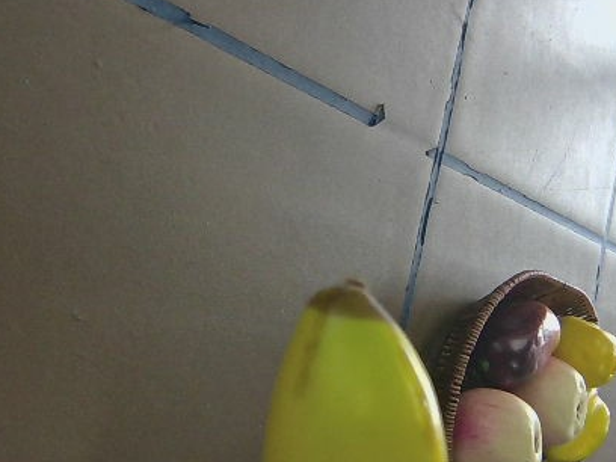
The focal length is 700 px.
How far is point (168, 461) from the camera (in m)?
0.397
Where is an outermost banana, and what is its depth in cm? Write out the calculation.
Pixel: (354, 456)
Opposite edges: (271, 408), (438, 408)
Apparent span = 438 - 271 = 167 px
Actual span ~ 3.7 cm
Depth = focal length * actual span / apparent span = 700 * 3.7 / 167 = 15.5 cm
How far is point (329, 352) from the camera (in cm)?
15.2
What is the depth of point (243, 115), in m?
0.418
